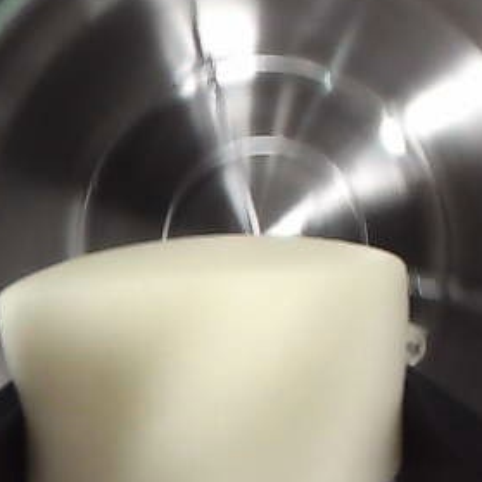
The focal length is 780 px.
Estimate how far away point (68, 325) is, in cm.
9.7
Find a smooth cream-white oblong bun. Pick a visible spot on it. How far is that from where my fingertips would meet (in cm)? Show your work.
Where the fingertips would meet: at (220, 393), depth ≈ 12.3 cm
Smooth cream-white oblong bun: at (209, 382), depth ≈ 9.3 cm
Ahead = object depth - fingertip depth = 9.3 - 12.3 = -3.0 cm
Right of the fingertips ≈ -0.1 cm
Down from the fingertips ≈ -0.9 cm
Straight-line distance = √(ahead² + right² + down²) = √((-3.0)² + (-0.1)² + (-0.9)²) = 3.1 cm
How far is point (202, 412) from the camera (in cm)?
9.3
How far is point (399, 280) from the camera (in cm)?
10.8
